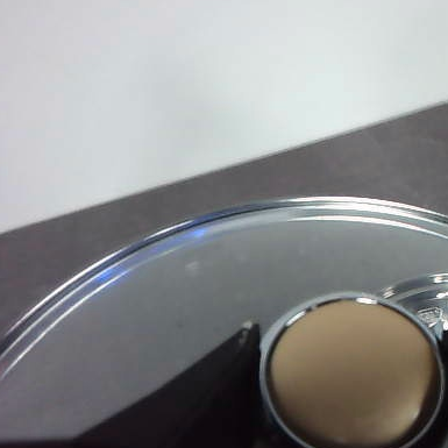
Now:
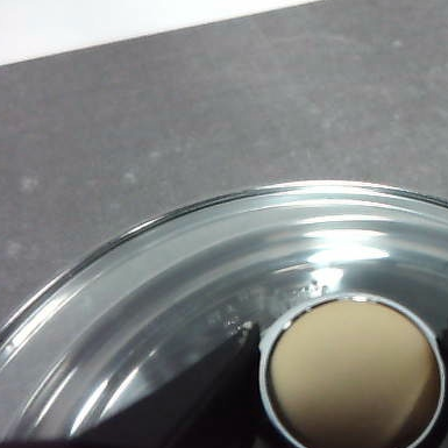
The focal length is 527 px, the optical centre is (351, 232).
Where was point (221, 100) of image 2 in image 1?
[352, 191]
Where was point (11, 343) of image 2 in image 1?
moved
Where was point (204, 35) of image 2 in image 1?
[334, 144]
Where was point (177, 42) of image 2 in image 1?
[317, 150]
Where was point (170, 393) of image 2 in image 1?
on the gripper
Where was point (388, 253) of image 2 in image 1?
out of view
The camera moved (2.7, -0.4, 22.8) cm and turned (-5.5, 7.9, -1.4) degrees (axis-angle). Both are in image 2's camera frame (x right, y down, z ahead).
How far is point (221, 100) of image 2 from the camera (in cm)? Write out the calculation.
Same point in image 1: (352, 191)
Lens distortion: small
Corrected for the turn = (352, 191) rotated by (5.5, -7.9, 1.4) degrees = (280, 138)
Parallax in x = 280 - 221 = 59 px
Pixels from centre = 280 - 351 = -71 px
Depth = (focal length * move right - pixels from centre * move ahead) / parallax = (527 * 2.7 - (-71) * 22.8) / 59 = (1422.9 - (-1618.8)) / 59 = 3041.7 / 59 = 51.6 cm
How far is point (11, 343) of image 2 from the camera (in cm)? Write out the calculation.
Same point in image 1: it moved, so can't triangulate
Estimated depth: about 16.8 cm
